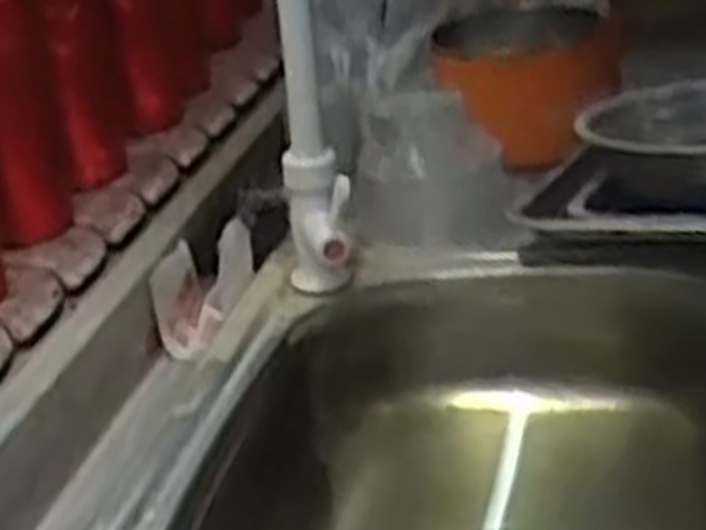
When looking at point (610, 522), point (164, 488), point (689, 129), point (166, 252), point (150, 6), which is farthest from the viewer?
point (150, 6)

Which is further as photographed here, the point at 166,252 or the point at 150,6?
the point at 150,6

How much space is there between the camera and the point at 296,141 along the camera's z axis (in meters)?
0.910

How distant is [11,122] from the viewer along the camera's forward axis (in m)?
1.003

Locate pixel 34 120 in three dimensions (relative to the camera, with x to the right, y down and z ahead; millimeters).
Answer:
(-239, -108, 1044)

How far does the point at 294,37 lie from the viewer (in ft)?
2.881

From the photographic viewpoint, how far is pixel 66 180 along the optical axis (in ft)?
3.572

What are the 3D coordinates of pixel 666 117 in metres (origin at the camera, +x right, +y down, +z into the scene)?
(0.238, -0.112, 1.080)

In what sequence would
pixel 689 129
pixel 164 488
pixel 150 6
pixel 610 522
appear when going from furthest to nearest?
pixel 150 6
pixel 689 129
pixel 610 522
pixel 164 488

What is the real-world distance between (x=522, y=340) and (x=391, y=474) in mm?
141

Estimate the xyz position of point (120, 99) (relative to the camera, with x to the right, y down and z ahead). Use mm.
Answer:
(-202, -144, 1214)

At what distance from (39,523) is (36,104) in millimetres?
394

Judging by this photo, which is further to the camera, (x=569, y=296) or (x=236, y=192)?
(x=236, y=192)

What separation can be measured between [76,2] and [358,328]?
37.3 centimetres

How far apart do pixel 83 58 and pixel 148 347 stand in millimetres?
319

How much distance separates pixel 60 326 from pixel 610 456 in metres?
0.351

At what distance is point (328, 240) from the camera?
2.937ft

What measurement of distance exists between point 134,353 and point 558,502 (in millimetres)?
298

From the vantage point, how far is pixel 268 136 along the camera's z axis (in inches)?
40.93

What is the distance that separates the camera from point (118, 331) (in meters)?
0.916

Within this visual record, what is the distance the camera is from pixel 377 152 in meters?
0.994

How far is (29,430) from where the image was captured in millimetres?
749

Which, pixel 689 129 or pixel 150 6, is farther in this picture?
pixel 150 6
